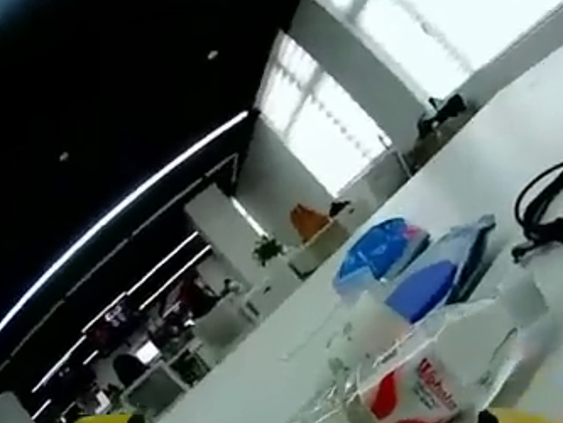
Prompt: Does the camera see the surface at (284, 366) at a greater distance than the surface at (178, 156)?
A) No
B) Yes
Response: A) No

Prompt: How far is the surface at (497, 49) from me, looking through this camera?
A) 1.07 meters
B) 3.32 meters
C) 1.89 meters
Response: C) 1.89 meters

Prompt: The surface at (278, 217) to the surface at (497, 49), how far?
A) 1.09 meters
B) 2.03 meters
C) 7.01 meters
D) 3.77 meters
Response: D) 3.77 meters

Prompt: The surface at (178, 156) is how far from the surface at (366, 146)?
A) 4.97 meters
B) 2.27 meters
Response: B) 2.27 meters

